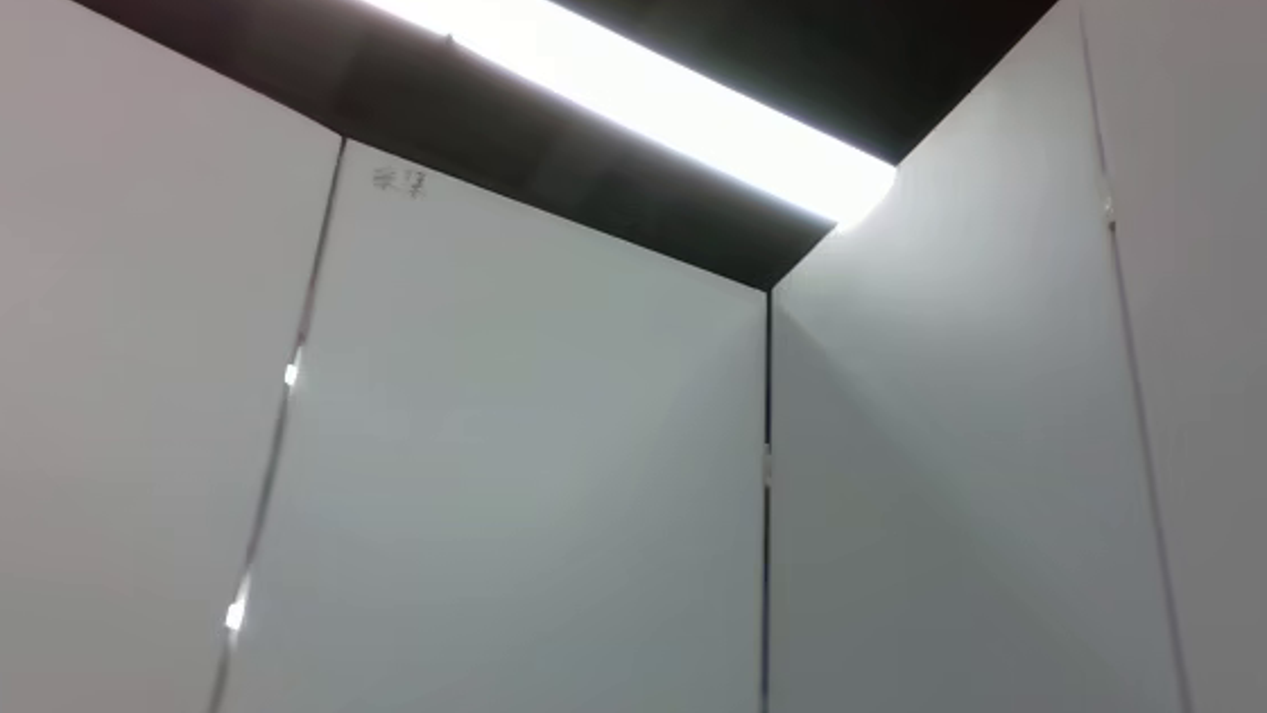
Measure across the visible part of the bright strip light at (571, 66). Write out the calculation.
True size ~ 16.7 cm
Edge pixels: (557, 97), (592, 24)
Size in the image = sqrt((592 - 557)**2 + (97 - 24)**2) = 81 px
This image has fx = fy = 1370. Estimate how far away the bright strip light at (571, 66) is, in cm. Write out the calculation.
Depth = focal length * true size / size in the image = 1370 * 16.7 / 81 = 282.5 cm
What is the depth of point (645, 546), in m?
1.13
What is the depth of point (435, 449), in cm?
108.7
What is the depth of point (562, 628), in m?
1.04
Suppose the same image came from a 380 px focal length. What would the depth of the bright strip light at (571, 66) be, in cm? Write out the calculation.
Depth = focal length * true size / size in the image = 380 * 16.7 / 81 = 78.3 cm
